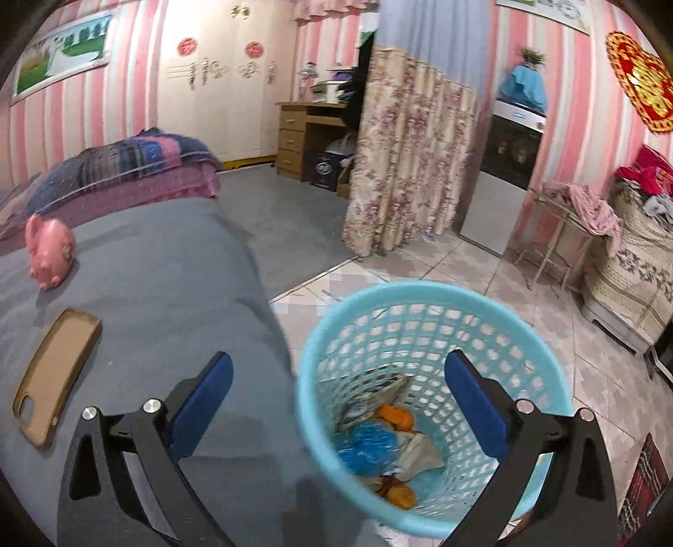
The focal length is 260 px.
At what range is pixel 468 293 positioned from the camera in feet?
0.872

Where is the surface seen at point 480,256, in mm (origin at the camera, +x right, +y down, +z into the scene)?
(916, -126, 1480)

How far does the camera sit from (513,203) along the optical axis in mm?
1314

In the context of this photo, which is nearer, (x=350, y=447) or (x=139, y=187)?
(x=350, y=447)

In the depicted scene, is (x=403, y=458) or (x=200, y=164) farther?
(x=200, y=164)

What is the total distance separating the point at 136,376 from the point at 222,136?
277.5cm

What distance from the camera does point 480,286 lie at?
1.195 metres

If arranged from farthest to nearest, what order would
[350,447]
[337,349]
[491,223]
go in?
1. [491,223]
2. [350,447]
3. [337,349]

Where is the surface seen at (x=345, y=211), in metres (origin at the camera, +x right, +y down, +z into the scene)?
(0.058, -0.441, 1.731)

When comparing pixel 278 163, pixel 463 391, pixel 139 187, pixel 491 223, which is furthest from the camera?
pixel 278 163

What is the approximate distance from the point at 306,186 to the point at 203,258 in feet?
6.580

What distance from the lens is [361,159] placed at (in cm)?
95.5

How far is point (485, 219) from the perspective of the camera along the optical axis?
1.486 meters

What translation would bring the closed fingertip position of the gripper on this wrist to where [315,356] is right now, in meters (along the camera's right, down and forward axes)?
(-0.017, 0.023, 0.056)

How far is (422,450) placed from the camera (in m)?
0.297

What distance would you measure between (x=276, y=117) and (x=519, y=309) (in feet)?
9.744

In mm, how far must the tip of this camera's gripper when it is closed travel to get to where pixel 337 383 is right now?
153

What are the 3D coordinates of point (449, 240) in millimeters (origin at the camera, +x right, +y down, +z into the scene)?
(736, -235, 1586)

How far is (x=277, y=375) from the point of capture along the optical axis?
0.184 metres

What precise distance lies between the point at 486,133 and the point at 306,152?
58.70 inches

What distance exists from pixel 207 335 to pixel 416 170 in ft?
3.759

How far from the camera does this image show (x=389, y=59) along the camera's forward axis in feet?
2.269

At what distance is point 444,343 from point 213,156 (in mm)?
1253

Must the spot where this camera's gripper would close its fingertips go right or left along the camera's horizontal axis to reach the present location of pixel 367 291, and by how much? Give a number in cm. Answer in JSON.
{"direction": "right", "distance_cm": 2.8}

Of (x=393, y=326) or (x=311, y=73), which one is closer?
(x=393, y=326)

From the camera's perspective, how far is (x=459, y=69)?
0.885 metres

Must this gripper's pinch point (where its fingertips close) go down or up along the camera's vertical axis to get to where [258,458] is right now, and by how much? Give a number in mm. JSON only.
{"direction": "down", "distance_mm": 73}
